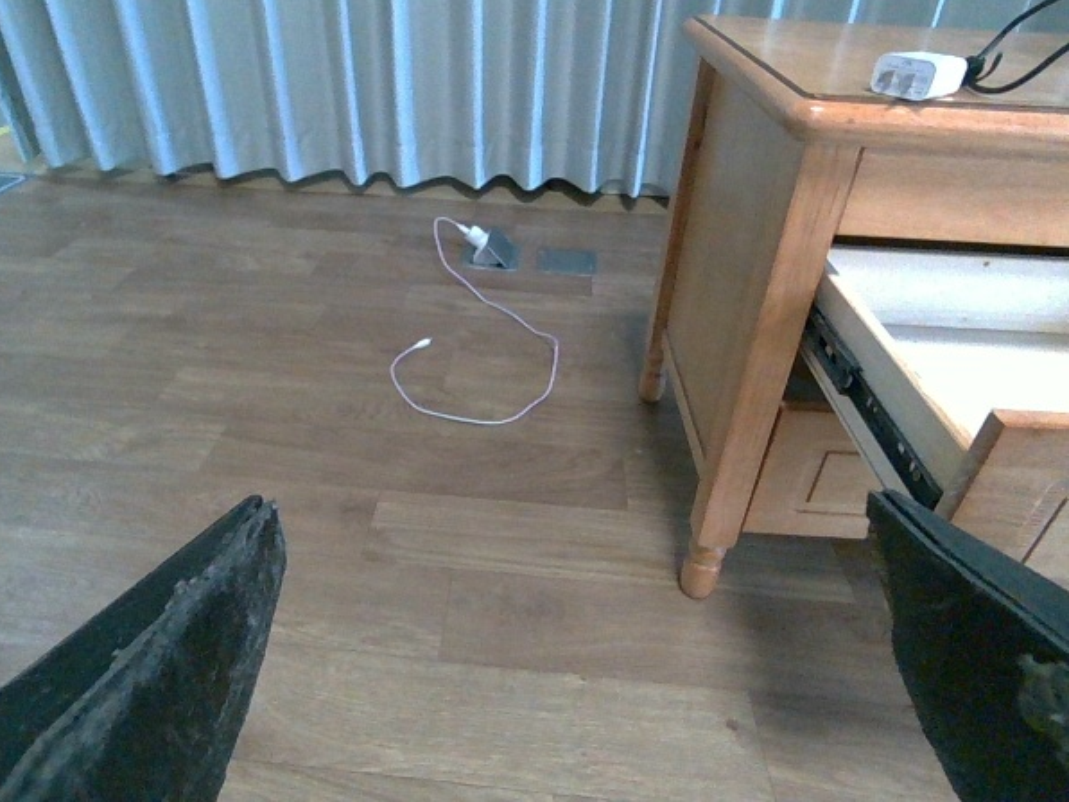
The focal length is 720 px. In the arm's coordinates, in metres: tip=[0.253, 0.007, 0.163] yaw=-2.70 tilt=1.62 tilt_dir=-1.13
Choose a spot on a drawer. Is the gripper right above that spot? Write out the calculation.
Drawer: pixel (919, 393)
Where the gripper would land: below the image
Error right in the image ≈ 0.240 m
Error up in the image ≈ 0.276 m
Image right, in the arm's axes = (cos(yaw), sin(yaw)) = (cos(-2.70), sin(-2.70)) = (-0.904, -0.427)
Image up, in the arm's axes = (-sin(yaw), cos(yaw)) = (0.427, -0.904)
Move = error right * image right + error up * image up = 0.240 * (-0.904, -0.427) + 0.276 * (0.427, -0.904) = (-0.099, -0.352) m
Goal = tip + move = (0.253, 0.007) + (-0.099, -0.352) = (0.154, -0.345) m
Length of the move = sqrt((-0.099)^2 + (-0.352)^2) = 0.366 m
Lined up (within 0.02 m)? 0.366 >= 0.02, so no
